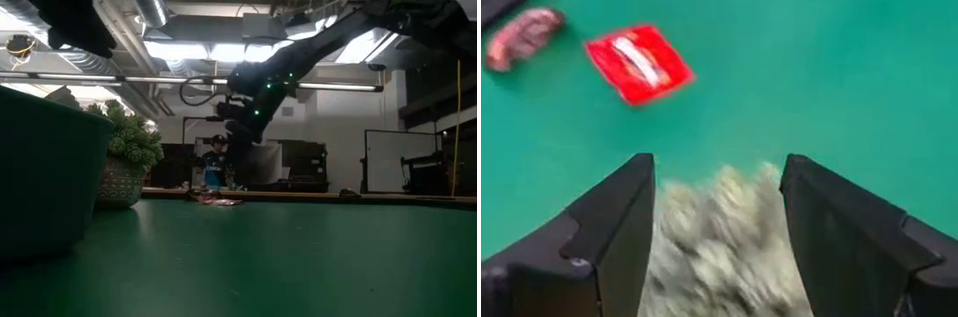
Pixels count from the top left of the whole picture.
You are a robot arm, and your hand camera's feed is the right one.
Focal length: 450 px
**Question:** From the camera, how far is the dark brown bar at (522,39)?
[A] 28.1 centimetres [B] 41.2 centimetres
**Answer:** [B]

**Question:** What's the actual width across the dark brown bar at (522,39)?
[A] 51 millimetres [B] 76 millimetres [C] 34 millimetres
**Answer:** [C]

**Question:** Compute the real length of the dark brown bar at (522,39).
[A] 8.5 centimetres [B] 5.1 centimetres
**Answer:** [A]

